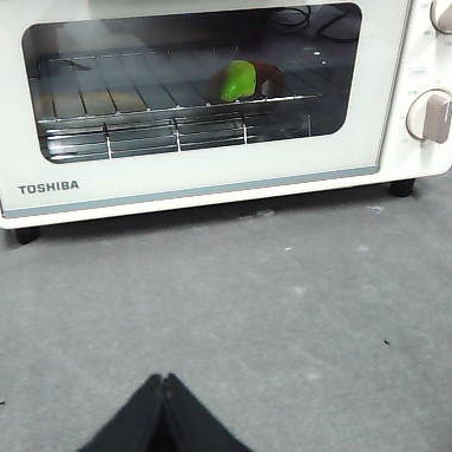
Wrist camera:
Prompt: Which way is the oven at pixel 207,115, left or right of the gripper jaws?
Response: Right.

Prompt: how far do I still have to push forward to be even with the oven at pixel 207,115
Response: 28.7 centimeters.

